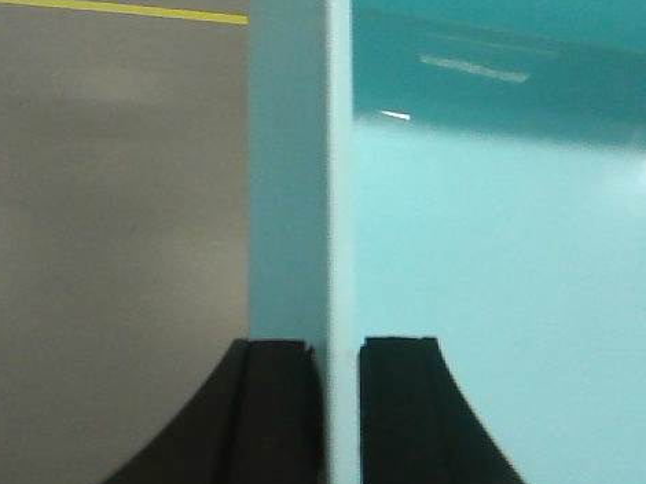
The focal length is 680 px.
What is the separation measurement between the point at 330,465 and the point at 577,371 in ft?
0.466

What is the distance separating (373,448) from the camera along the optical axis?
0.087m

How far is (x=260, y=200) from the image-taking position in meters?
0.195

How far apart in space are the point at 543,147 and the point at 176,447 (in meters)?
0.187

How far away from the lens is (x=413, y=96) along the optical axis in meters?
0.217

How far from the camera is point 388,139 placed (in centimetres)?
20.8

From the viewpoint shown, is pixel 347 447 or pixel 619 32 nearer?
pixel 347 447

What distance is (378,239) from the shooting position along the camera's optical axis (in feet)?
0.665

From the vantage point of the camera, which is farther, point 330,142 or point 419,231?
point 419,231

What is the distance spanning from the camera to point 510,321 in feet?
0.678

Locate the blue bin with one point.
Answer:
(558,299)

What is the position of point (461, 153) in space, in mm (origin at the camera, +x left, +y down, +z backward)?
(-45, -29, -218)

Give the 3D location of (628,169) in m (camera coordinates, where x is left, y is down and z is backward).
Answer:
(-0.116, -0.027, -0.257)

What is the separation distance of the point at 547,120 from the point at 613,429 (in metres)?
0.103

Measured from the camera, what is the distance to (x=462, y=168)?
217 mm

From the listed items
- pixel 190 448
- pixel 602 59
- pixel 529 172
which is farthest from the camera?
pixel 602 59

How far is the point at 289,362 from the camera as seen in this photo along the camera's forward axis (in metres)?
0.103

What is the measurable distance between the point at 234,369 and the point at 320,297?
0.018 m
